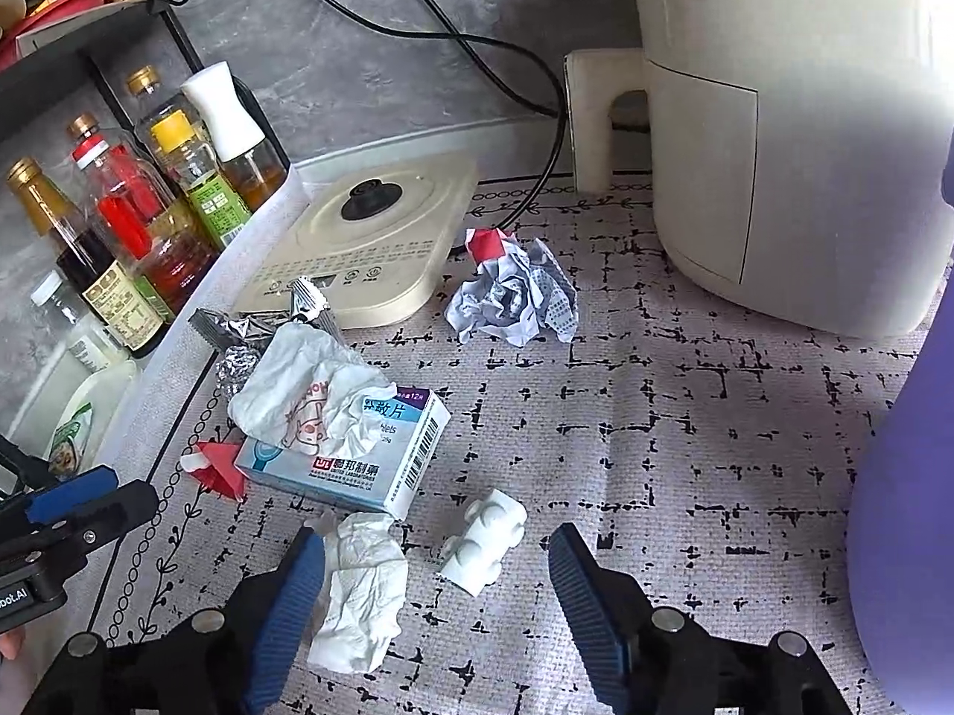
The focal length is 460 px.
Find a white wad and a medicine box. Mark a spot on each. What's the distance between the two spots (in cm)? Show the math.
White wad: pixel (483, 539), depth: about 17.3 cm
Medicine box: pixel (351, 457), depth: about 21.2 cm
Offset across the image: about 6.4 cm
Depth offset = 21.2 - 17.3 = 3.9 cm
Total distance = sqrt(offset across the image^2 + depth offset^2) = sqrt(6.4^2 + 3.9^2) = 7.5 cm
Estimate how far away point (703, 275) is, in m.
0.218
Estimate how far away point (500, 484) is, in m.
0.210
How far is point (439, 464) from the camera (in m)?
0.227
